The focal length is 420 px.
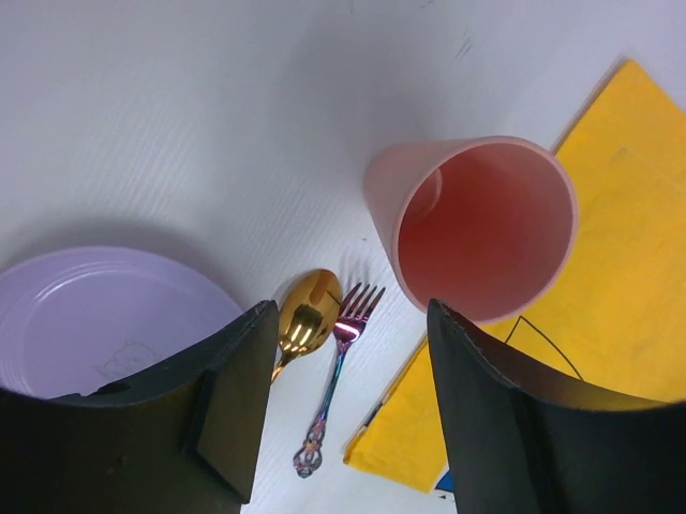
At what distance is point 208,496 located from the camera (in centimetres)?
8.2

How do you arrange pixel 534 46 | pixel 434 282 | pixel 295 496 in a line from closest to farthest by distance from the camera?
pixel 434 282 < pixel 534 46 < pixel 295 496

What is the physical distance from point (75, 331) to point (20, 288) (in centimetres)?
4.4

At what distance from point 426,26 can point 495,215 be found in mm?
134

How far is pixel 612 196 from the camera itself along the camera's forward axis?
1.083 ft

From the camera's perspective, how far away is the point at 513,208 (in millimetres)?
220

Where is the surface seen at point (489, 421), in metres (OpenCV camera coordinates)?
(0.028, 0.032, 0.081)

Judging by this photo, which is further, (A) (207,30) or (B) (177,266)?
(B) (177,266)

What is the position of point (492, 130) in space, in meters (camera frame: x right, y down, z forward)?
(0.103, -0.091, 0.298)

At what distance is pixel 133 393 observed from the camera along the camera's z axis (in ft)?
0.227

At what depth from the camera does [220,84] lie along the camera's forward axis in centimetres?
26.0

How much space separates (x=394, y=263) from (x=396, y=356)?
0.188 m

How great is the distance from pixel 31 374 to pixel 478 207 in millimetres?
335

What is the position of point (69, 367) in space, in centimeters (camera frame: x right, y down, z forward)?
(-20.4, 8.0, 30.2)

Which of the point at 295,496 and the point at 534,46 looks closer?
the point at 534,46

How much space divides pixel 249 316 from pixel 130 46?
211mm

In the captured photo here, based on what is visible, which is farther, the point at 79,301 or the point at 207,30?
the point at 79,301

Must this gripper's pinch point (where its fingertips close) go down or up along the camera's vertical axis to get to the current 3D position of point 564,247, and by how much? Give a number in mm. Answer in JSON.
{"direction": "up", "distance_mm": 24}

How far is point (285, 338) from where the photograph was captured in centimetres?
30.8

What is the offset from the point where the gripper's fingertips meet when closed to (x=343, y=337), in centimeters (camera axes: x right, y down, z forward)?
(-0.5, 4.4, 18.3)

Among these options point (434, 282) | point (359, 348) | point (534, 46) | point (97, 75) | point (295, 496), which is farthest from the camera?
point (295, 496)

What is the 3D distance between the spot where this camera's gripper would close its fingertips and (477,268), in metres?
0.107

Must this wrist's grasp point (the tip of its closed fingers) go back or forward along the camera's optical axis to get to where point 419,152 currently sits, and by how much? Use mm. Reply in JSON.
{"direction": "forward", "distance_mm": 60}

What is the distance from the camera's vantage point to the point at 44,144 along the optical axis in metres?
0.255

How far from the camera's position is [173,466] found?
66 millimetres

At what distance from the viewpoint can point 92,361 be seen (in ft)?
0.994

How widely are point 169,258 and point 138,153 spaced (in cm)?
7.2
